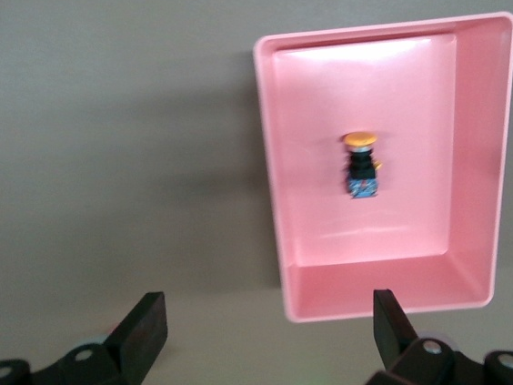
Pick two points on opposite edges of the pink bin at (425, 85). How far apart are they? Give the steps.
True size: about 24.7 cm
Opposite edges: (270, 181), (504, 158)
Size in pixels = sqrt((504 - 270)^2 + (181 - 158)^2) = 235 px
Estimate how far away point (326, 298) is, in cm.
44.5
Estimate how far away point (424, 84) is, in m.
0.43
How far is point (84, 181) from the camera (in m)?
0.47
